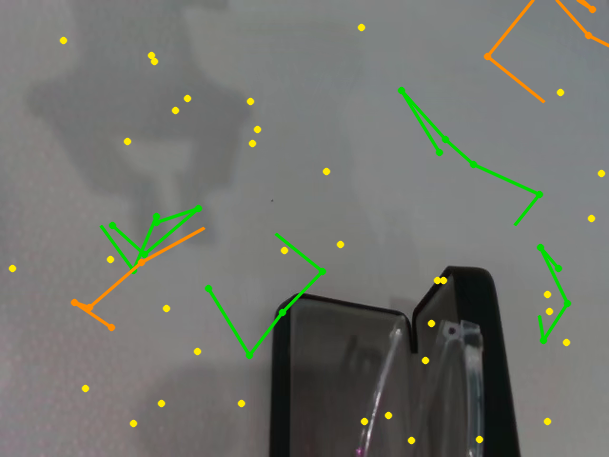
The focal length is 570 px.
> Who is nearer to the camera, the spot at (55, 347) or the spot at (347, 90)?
spot at (55, 347)
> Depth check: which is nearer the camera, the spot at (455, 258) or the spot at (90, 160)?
spot at (90, 160)
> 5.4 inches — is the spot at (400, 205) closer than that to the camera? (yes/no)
no
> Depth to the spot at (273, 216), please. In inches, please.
10.6
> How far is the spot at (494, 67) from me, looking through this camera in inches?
16.1
